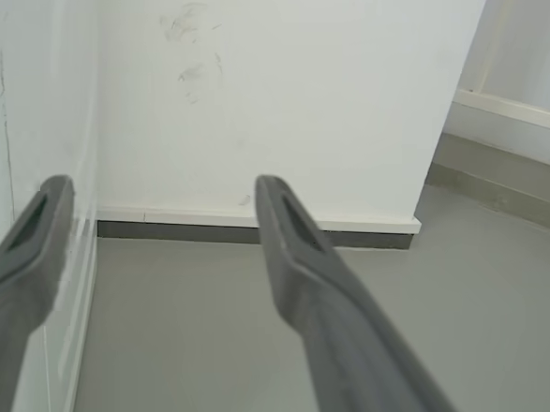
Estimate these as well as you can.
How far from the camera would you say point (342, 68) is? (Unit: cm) 90
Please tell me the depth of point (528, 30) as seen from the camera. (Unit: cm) 144
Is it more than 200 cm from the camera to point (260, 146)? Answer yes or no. no
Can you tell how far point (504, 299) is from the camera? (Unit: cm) 104
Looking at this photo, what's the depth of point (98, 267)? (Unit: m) 0.88
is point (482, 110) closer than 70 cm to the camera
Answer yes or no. no
